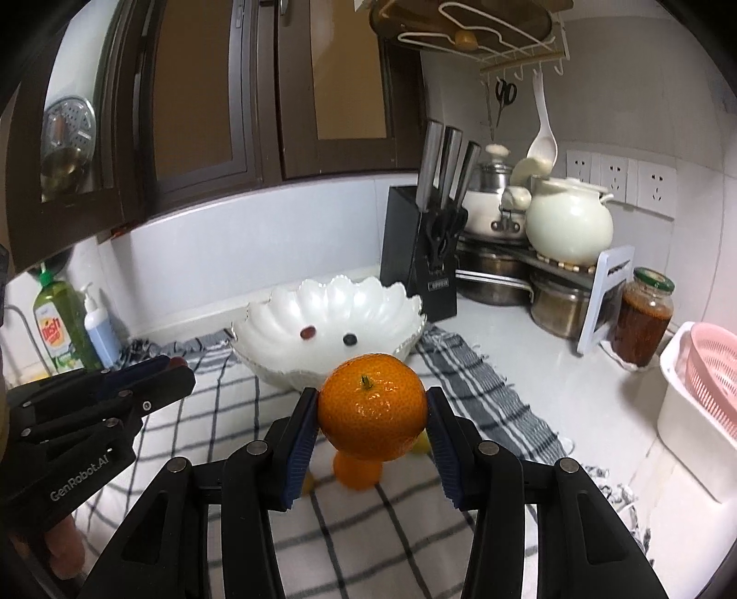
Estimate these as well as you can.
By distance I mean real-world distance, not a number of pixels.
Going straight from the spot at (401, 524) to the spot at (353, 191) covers 54.7 centimetres.
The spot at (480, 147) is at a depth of 32.4 centimetres.
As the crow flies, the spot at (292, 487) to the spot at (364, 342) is 36.8 centimetres.
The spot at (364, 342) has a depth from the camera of 43.9 centimetres.
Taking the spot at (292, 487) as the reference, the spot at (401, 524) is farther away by 12.2 centimetres.
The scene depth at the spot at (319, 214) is 52.3 centimetres.
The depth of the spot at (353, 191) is 52.9 centimetres.
